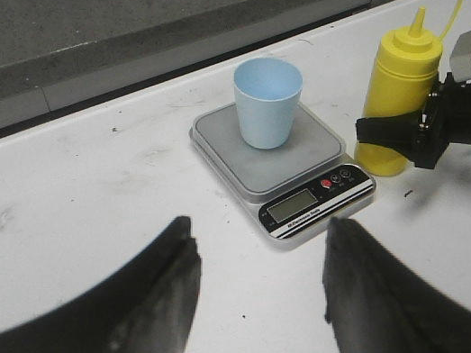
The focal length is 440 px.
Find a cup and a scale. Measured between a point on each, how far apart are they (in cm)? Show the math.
Cup: at (267, 83), depth: about 50.0 cm
Scale: at (303, 182), depth: about 48.9 cm
Offset in the image plane: about 11.8 cm
Depth offset = 50.0 - 48.9 = 1.1 cm
Straight-line distance = sqrt(offset in the image plane^2 + depth offset^2) = sqrt(11.8^2 + 1.1^2) = 11.9 cm
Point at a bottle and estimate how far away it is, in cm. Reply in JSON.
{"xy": [409, 53], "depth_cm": 42.3}
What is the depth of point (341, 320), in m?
0.105
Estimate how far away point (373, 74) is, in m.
0.464
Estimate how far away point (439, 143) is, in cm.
42.8
